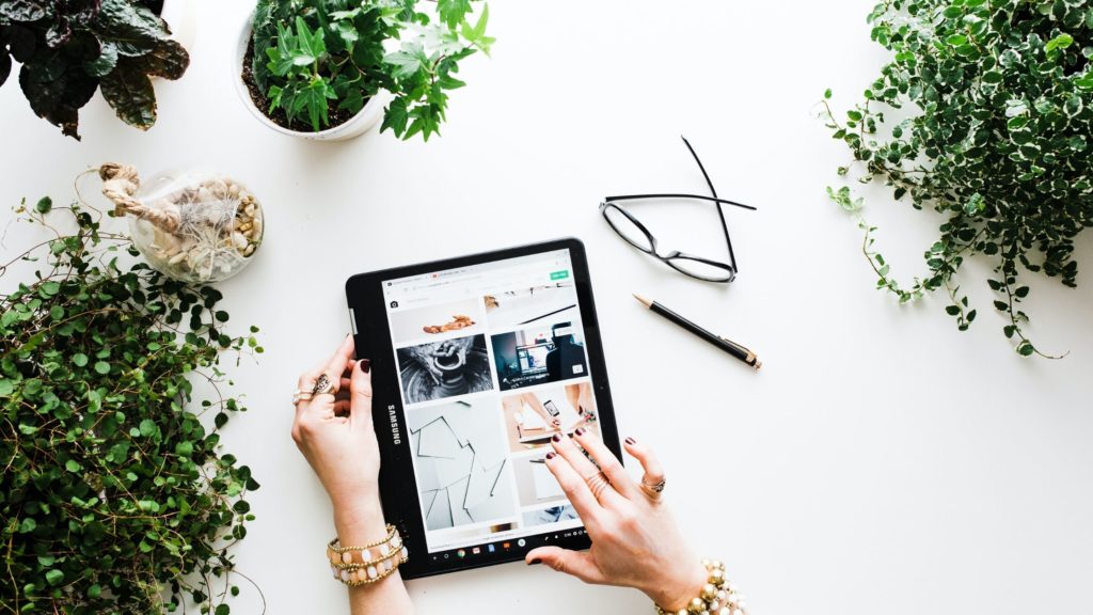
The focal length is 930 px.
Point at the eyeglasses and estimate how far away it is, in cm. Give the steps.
Position in the image: (675, 257)
Edges: (603, 201), (735, 259)
Span in pixels = √((735 - 603)² + (259 - 201)²) = 144 px
True span ≈ 13.6 cm
Depth = focal length · true span / span in pixels = 930 · 13.6 / 144 = 87.8 cm
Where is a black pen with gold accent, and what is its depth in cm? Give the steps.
Position in the image: (703, 333)
Edges: (634, 296), (762, 364)
Span in pixels = √((762 - 634)² + (364 - 296)²) = 145 px
True span ≈ 13.4 cm
Depth = focal length · true span / span in pixels = 930 · 13.4 / 145 = 85.9 cm
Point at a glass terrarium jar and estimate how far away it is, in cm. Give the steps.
Position in the image: (189, 220)
Edges: (104, 185), (257, 249)
Span in pixels = √((257 - 104)² + (249 - 185)²) = 166 px
True span ≈ 14.5 cm
Depth = focal length · true span / span in pixels = 930 · 14.5 / 166 = 81.2 cm
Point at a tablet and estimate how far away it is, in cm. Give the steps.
Position in the image: (480, 399)
Edges: (470, 567), (490, 252)
Span in pixels = √((490 - 470)² + (567 - 252)²) = 316 px
True span ≈ 29.1 cm
Depth = focal length · true span / span in pixels = 930 · 29.1 / 316 = 85.6 cm
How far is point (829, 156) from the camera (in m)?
0.88
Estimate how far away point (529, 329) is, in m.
0.86
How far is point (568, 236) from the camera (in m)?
0.86
